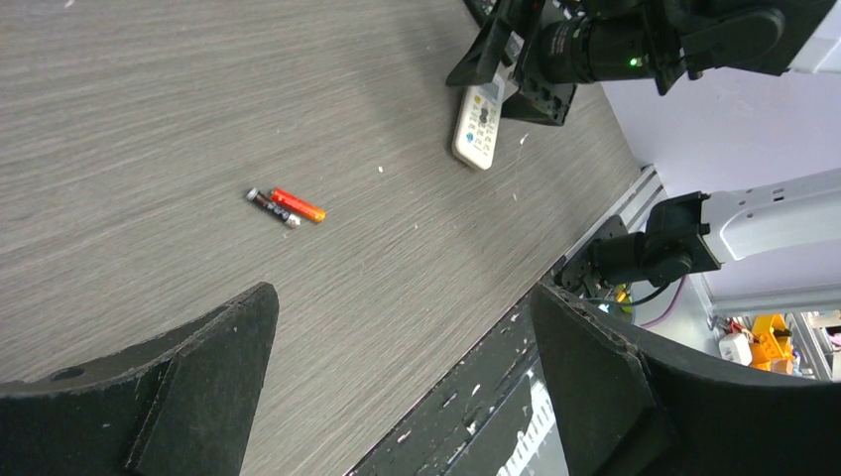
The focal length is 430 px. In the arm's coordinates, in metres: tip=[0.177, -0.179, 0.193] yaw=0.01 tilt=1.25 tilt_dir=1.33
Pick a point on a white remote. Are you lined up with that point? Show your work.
White remote: at (474, 139)
Going straight down, the gripper lands at: (251, 330)
Offset right in the picture ≈ 0.199 m
Offset up in the picture ≈ 0.206 m
Picture right, in the arm's axes = (cos(yaw), sin(yaw)) = (cos(0.01), sin(0.01)) = (1.000, 0.010)
Picture up, in the arm's axes = (-sin(yaw), cos(yaw)) = (-0.010, 1.000)
Move = offset right × picture right + offset up × picture up = 0.199 × (1.000, 0.010) + 0.206 × (-0.010, 1.000) = (0.197, 0.208) m
New position = tip + move = (0.177, -0.179) + (0.197, 0.208) = (0.374, 0.029) m
Length of the move = √(0.197² + 0.208²) = 0.286 m
Lined up (within 0.02 m)? 0.286 ≥ 0.02, so no
